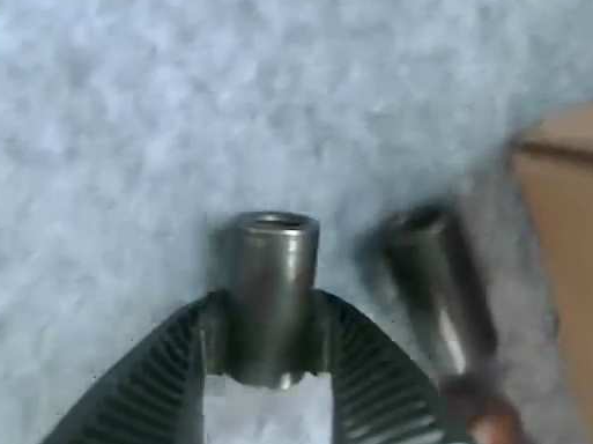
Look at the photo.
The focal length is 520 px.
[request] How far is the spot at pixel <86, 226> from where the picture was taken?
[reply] I'd say 11.6 cm.
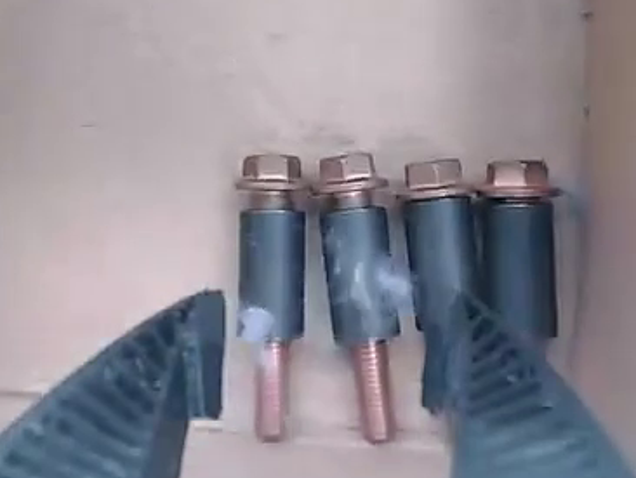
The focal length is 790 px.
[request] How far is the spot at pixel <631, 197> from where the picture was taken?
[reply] I'd say 16.7 cm.
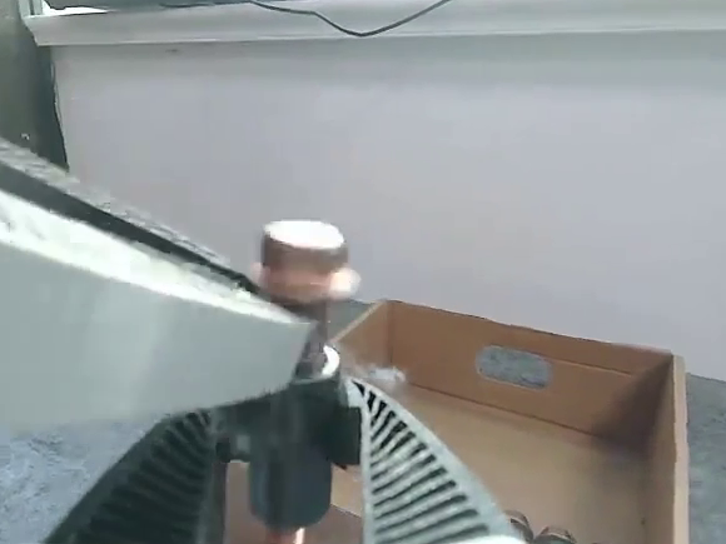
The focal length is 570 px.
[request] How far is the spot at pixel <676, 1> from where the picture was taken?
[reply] I'd say 34.5 cm.
